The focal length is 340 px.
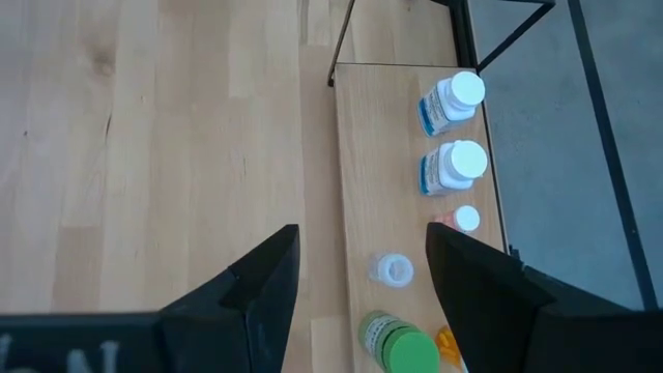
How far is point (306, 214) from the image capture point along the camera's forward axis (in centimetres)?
42.5

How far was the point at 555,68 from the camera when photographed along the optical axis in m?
1.624

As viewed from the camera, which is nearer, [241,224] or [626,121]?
[241,224]

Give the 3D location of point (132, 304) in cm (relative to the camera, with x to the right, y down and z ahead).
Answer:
(-22.3, 13.5, 37.4)

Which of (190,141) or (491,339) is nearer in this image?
(491,339)

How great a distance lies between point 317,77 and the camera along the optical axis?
18.41 inches

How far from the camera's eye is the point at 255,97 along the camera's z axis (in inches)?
17.58

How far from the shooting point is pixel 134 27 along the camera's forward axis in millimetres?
439

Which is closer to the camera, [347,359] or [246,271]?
[246,271]

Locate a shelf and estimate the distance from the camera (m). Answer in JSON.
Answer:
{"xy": [356, 187], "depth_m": 0.395}

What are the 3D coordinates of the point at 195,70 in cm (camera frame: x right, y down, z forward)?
(-17.8, -15.2, 44.1)

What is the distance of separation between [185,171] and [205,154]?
0.031 metres

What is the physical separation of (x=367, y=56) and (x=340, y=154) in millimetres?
180

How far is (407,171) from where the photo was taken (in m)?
0.409

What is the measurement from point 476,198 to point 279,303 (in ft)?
1.279

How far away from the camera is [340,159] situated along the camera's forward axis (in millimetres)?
399

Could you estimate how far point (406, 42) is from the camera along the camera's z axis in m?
0.500

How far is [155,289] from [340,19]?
441 millimetres
